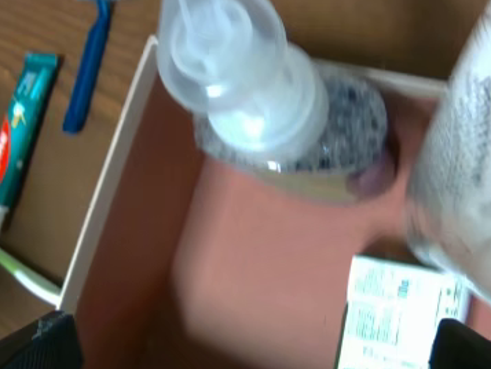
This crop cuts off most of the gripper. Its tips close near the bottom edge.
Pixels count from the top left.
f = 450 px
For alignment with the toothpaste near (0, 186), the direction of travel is left.
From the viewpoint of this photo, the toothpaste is 0.328 m away.
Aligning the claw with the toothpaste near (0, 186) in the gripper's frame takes 0.185 m to the left and 0.063 m down.
